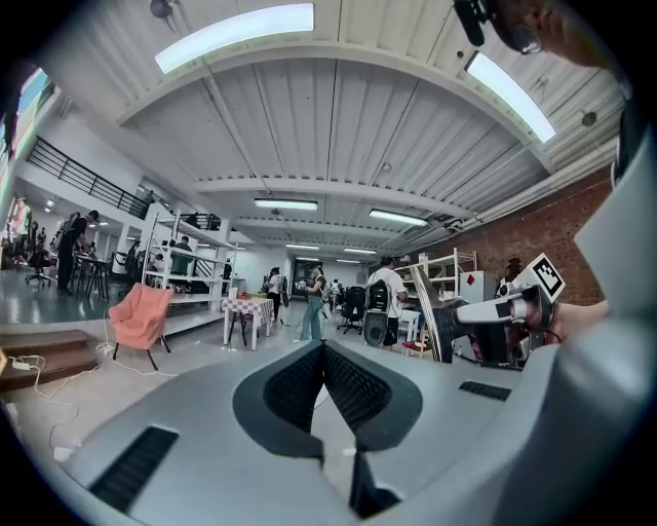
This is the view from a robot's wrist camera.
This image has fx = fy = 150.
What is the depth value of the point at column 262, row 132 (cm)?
Maybe 150.0 cm.

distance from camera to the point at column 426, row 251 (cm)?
About 425.2 cm.

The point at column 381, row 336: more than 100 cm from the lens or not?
Yes.

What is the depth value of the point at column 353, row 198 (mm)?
Its depth is about 2968 mm.

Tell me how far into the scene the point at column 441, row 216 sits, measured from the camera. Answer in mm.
It's 3018 mm away.

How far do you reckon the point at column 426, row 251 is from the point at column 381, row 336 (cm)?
That's roughly 367.9 cm.

